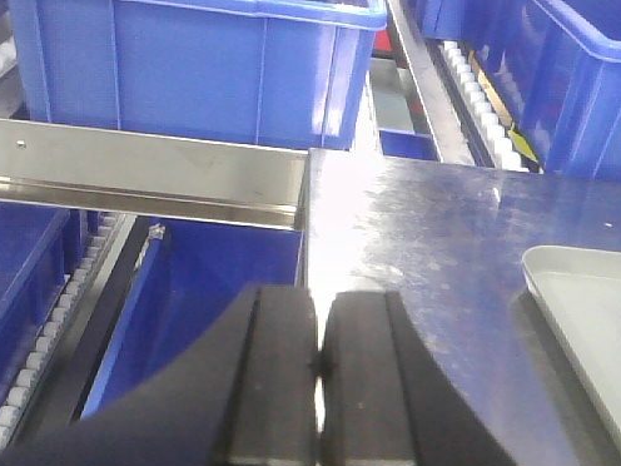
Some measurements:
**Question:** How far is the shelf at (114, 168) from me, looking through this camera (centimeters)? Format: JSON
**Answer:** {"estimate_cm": 61.2}

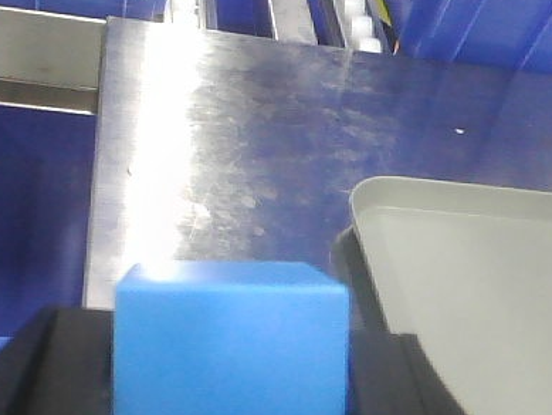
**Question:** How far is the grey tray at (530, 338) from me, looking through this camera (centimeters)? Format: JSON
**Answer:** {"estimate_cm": 35.4}

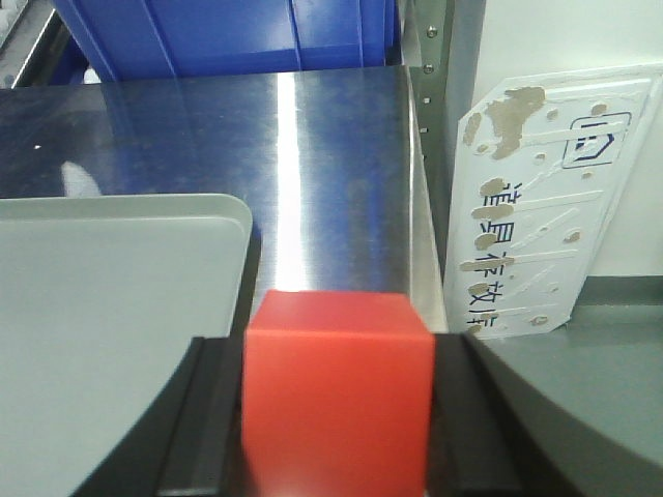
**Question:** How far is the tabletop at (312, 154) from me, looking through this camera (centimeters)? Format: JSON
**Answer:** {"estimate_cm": 43.6}

